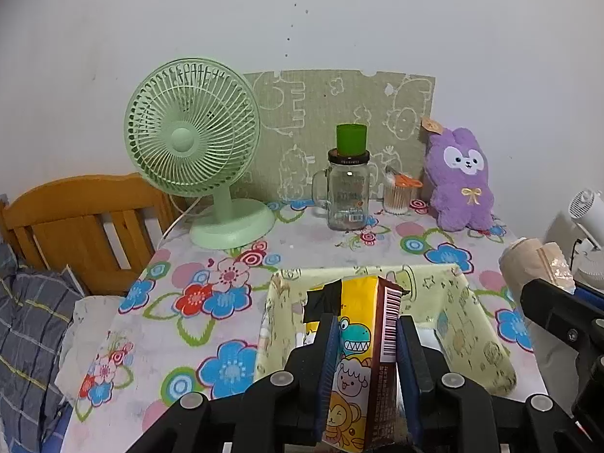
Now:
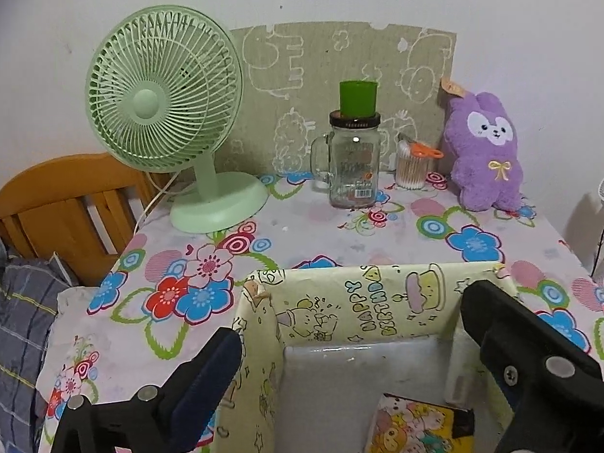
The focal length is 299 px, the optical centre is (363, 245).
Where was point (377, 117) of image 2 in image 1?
[367, 154]
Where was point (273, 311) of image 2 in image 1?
[290, 301]
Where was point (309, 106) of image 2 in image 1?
[310, 143]
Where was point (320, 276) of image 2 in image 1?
[326, 274]
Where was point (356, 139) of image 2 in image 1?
[350, 174]
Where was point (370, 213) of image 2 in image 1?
[362, 234]
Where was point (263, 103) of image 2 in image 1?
[270, 139]
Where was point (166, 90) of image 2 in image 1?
[197, 129]
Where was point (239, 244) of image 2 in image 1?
[254, 258]
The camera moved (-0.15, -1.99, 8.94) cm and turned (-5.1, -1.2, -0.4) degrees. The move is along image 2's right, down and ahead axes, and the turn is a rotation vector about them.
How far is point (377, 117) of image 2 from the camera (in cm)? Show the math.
Same point in image 1: (367, 154)
Lens distortion: too large to triangulate
Estimated depth ≈ 38.5 cm
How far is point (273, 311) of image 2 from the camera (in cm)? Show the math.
Same point in image 1: (290, 301)
Lens distortion: small
Without the rotation = (290, 301) rotated by (5.1, 1.2, 0.4) degrees = (297, 273)
Disparity in y = 273 − 311 = -38 px
Pixels from centre = 273 − 245 = 28 px
Depth = (focal length × move down − pixels from centre × move ahead) ÷ disparity = (299 × (-1.99) − 28 × 8.94) ÷ (-38) = (-595.01 − 250.32) ÷ (-38) = -845.33 ÷ (-38) = 22.2 cm
